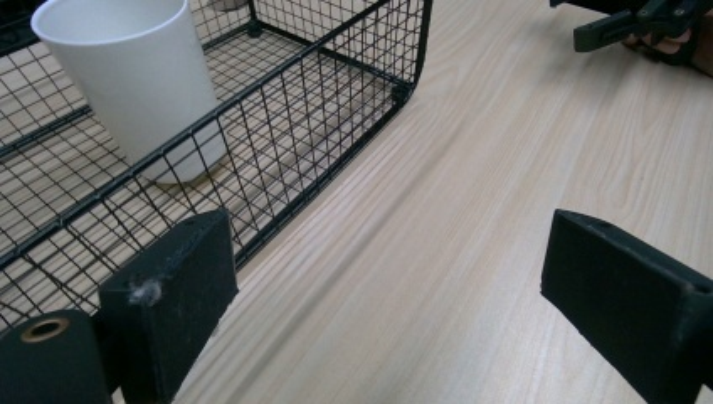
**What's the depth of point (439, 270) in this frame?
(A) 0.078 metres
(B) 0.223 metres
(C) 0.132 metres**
B

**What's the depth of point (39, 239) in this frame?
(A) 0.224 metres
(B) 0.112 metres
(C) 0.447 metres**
B

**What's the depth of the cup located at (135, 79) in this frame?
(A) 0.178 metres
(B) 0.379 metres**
A

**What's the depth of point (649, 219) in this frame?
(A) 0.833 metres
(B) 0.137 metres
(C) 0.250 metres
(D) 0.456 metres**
C

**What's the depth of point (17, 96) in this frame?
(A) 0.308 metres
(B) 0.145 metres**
A

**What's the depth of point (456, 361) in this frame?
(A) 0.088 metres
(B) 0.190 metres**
B

